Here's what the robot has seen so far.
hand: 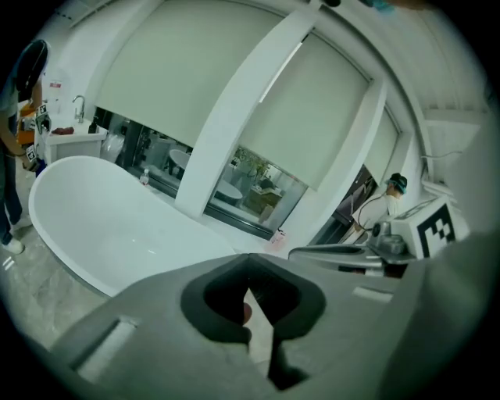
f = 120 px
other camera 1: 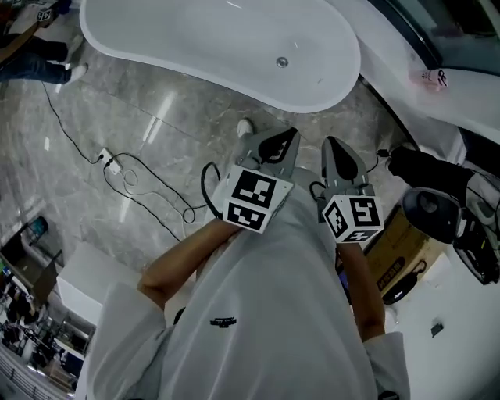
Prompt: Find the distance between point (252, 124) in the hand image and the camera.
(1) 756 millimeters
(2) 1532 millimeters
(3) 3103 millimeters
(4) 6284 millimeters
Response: (1)

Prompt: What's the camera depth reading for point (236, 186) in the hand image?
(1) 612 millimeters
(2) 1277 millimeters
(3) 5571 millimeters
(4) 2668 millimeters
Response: (2)

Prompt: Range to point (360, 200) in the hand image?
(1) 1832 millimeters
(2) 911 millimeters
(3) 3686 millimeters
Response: (2)

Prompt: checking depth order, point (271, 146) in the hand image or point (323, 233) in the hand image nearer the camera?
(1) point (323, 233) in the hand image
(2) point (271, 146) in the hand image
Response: (2)

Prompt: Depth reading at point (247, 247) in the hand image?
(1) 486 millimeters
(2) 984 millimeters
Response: (2)

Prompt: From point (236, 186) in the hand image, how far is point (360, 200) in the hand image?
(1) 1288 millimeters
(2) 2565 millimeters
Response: (1)

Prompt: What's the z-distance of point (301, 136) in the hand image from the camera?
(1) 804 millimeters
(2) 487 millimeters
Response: (1)

